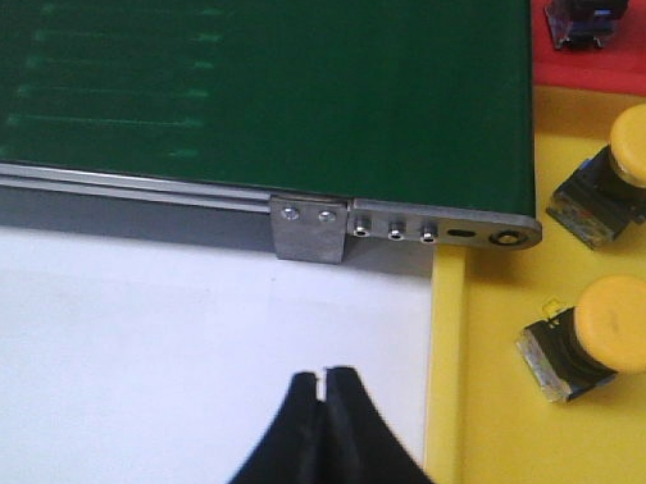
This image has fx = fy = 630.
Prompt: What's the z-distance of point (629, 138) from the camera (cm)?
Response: 27cm.

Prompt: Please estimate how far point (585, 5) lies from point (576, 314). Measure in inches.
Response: 7in.

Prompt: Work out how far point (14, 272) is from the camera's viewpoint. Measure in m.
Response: 0.32m.

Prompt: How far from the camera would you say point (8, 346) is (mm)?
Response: 303mm.

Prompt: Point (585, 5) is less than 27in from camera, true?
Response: Yes.

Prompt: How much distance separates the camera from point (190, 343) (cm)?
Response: 31cm.

